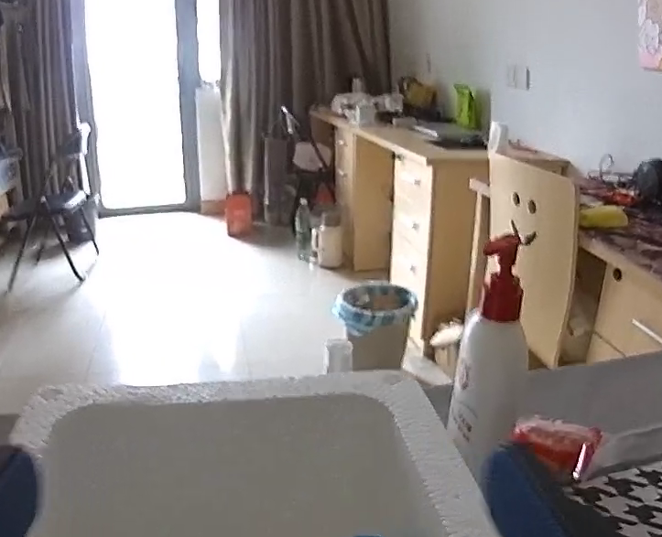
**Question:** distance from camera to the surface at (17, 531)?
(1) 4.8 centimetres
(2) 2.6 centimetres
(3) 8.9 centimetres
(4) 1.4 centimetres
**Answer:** 3

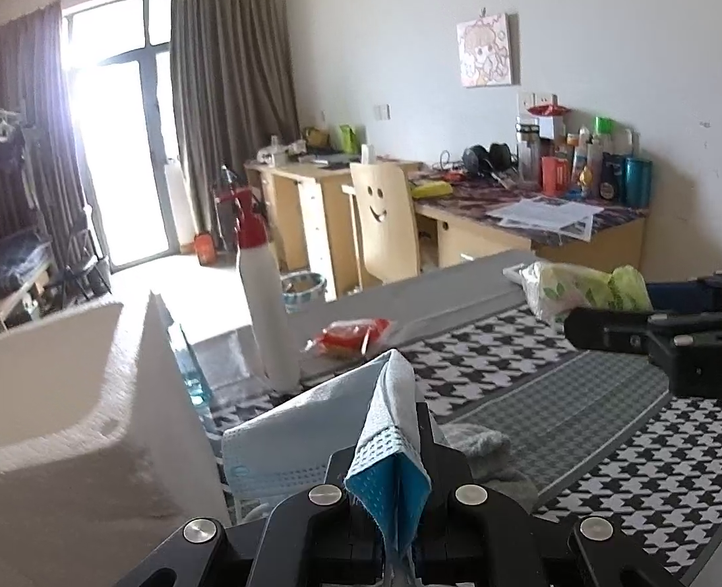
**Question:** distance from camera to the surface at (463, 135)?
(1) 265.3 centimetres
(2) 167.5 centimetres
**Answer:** 2

